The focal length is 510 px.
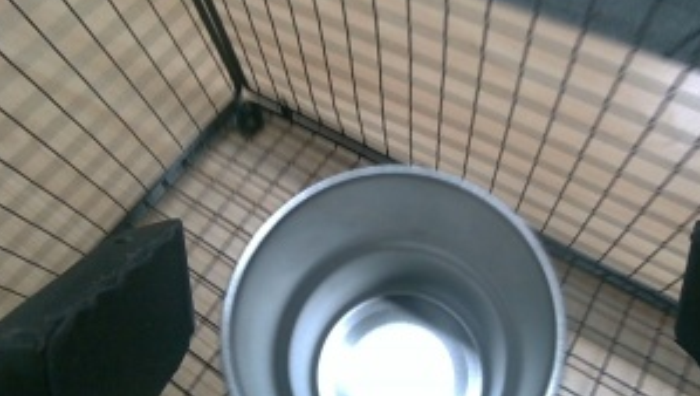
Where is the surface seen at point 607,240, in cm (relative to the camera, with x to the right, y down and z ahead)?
(11.0, 1.8, 20.9)

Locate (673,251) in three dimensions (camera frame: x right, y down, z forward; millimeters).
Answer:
(135, 22, 201)

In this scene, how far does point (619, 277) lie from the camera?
19.4 cm

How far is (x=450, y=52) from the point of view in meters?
0.271

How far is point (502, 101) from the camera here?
253mm

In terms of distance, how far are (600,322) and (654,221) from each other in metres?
0.055

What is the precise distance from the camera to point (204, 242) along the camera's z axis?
0.232 metres

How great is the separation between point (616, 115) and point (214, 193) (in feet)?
0.646

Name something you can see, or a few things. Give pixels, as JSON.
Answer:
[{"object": "cup", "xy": [396, 326]}]

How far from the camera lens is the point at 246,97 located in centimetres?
26.1

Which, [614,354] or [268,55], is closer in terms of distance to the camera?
[614,354]

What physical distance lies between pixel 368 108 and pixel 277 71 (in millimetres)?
55

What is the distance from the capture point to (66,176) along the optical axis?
0.857ft

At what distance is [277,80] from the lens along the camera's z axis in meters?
0.271

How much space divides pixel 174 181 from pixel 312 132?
0.070 meters

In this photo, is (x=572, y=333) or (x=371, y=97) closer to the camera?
(x=572, y=333)

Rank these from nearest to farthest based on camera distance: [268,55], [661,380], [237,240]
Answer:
[661,380]
[237,240]
[268,55]

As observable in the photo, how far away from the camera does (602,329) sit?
190mm
